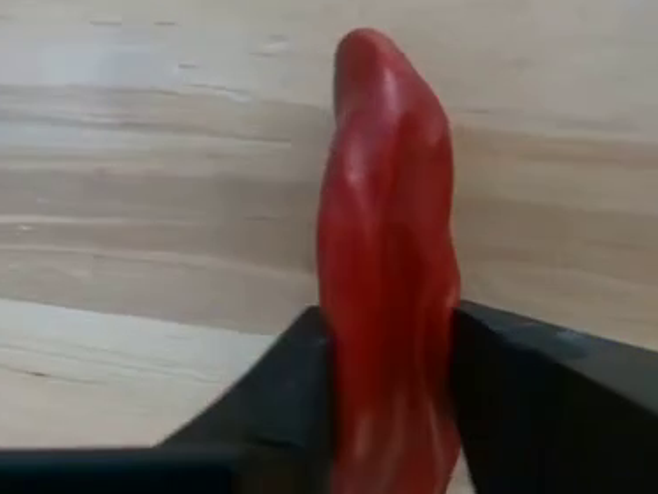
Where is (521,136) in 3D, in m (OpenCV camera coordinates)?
(0.039, -0.022, 0.114)

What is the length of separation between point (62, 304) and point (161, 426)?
0.040 metres

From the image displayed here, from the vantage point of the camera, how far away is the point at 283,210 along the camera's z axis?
126mm

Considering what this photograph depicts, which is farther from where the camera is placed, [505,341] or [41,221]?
[41,221]

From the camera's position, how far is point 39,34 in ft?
0.407

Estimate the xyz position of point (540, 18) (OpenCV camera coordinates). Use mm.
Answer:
(40, -44, 107)

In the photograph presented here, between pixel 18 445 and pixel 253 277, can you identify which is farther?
pixel 18 445

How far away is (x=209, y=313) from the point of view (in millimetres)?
137

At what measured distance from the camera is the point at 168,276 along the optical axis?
0.445ft

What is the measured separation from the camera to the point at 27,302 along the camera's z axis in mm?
144

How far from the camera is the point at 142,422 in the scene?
0.149 meters

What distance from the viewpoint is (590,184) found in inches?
4.51

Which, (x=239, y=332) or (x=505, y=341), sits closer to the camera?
(x=505, y=341)

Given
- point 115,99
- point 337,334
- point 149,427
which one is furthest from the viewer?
point 149,427

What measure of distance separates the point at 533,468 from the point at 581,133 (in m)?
0.072

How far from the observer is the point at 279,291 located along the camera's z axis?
13.2 centimetres

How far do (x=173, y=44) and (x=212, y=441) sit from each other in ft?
0.296

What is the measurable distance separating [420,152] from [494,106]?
0.030 meters

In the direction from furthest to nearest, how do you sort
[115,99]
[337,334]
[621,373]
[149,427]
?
[149,427] → [115,99] → [337,334] → [621,373]

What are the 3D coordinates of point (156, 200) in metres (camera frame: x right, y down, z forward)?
(-0.040, -0.011, 0.131)

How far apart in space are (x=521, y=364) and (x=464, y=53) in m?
0.064

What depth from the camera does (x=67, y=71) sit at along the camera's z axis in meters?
0.125
